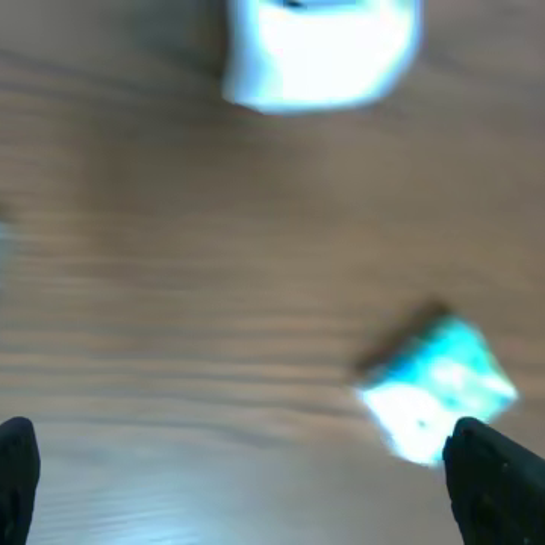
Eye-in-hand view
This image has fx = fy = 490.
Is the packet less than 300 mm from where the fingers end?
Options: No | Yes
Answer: Yes
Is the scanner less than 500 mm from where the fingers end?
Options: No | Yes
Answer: Yes
